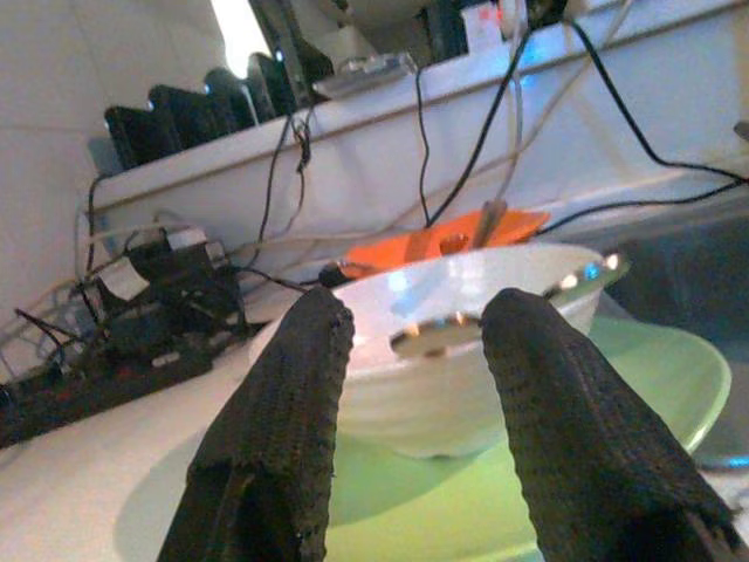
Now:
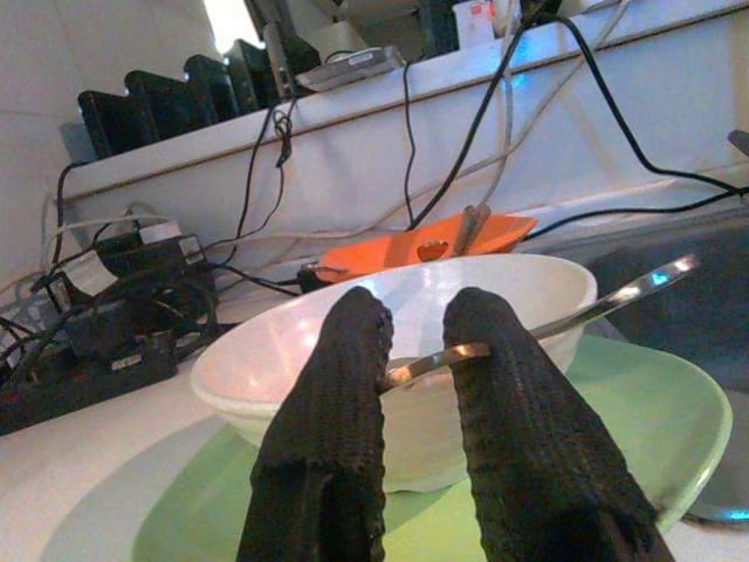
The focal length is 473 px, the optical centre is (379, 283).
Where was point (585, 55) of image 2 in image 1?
[591, 55]
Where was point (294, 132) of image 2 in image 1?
[312, 139]
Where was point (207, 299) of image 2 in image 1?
[236, 299]
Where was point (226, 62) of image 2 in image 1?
[244, 74]
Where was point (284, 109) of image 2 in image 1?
[302, 116]
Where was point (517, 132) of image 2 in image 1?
[528, 131]
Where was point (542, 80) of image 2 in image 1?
[550, 79]
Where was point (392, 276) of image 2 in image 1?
[415, 270]
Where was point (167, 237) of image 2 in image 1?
[194, 242]
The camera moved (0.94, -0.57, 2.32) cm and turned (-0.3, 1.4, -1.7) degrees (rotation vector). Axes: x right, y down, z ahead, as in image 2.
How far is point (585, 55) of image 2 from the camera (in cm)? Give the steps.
Match in image 1: (591, 55)
Lens distortion: small
With the camera's turn undone = (591, 55) rotated by (0.3, -1.4, 1.7) degrees = (584, 61)
Shift in y = 61 - 55 = 6 px, too small to triangulate
Depth by eye ≈ 44.3 cm
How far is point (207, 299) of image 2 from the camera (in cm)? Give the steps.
Match in image 1: (236, 299)
Lens distortion: small
With the camera's turn undone = (236, 299) rotated by (0.3, -1.4, 1.7) degrees = (223, 292)
Shift in x = 223 - 207 = 16 px
Pixels from centre = 223 - 379 = -156 px
Depth = (focal length · move right - pixels from centre · move ahead) / shift = (473 · 0.94 - (-156) · 2.32) / 16 = (444.62 - (-361.92)) / 16 = 806.54 / 16 = 50.4 cm
